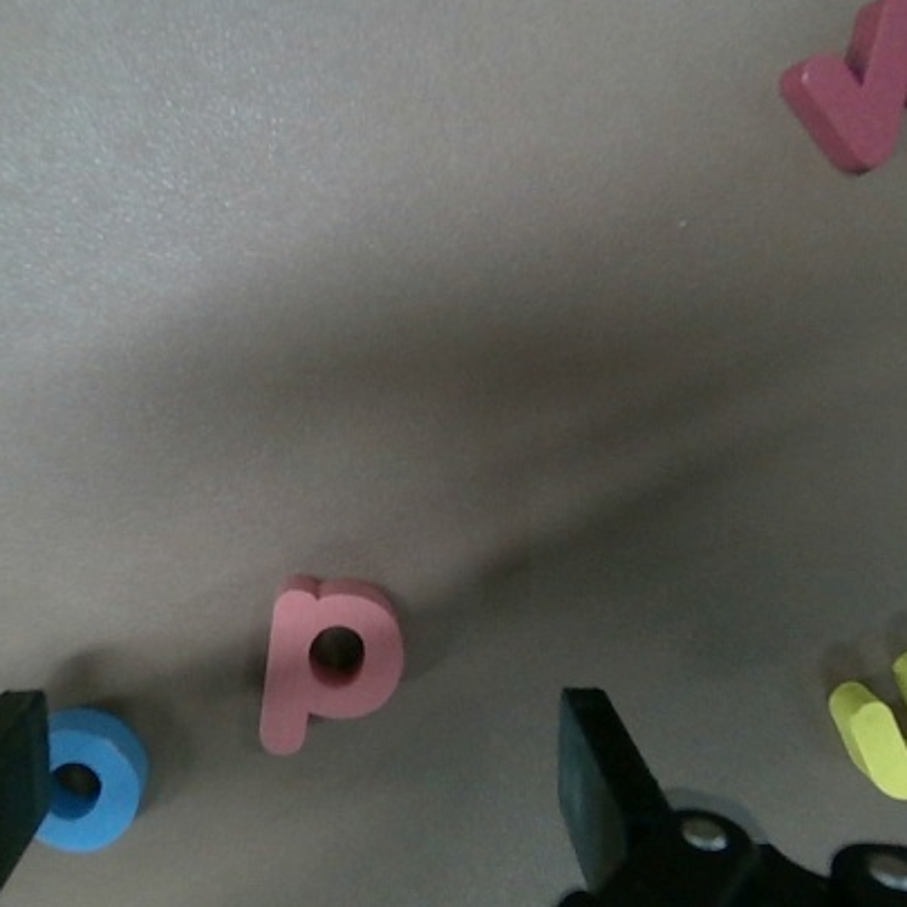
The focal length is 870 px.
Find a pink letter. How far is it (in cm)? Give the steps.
Location: (301, 688)
Edges: (266, 662), (400, 676)
Size in the image = √((400 − 266)² + (676 − 662)²) = 135 px
True size ≈ 2.5 cm
Distance = focal length × true size ÷ size in the image = 870 × 2.5 ÷ 135 = 16.1 cm
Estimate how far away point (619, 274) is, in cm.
15.9
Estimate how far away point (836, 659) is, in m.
0.17
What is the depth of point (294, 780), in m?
0.17
